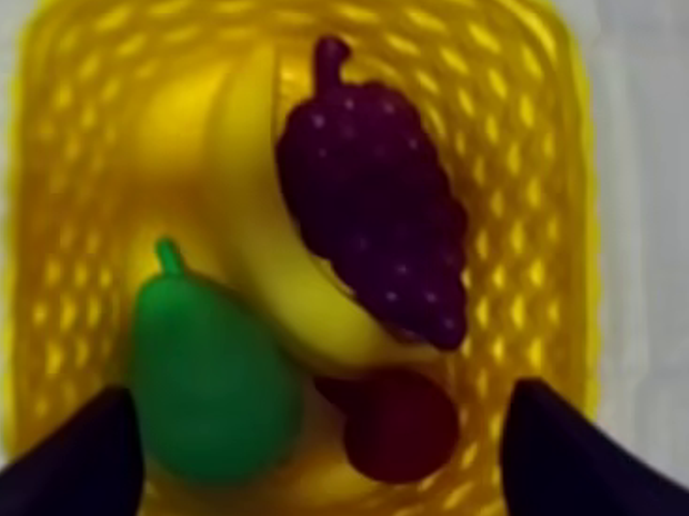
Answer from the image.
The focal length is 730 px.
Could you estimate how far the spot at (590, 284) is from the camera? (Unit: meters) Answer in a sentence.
The estimated depth of the spot at (590, 284) from the camera is 0.220 m.
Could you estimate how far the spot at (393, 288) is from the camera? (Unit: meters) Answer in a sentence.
The estimated depth of the spot at (393, 288) from the camera is 0.272 m.
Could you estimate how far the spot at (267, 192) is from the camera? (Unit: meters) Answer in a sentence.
The estimated depth of the spot at (267, 192) from the camera is 0.271 m.
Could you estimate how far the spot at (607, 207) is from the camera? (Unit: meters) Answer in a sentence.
The estimated depth of the spot at (607, 207) from the camera is 0.327 m.
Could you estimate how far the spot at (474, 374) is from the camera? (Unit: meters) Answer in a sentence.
The estimated depth of the spot at (474, 374) from the camera is 0.277 m.
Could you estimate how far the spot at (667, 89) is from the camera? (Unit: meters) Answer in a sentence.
The estimated depth of the spot at (667, 89) from the camera is 0.335 m.
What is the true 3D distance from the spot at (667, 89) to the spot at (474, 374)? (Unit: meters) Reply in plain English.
Straight-line distance, the spot at (667, 89) to the spot at (474, 374): 0.181 m.
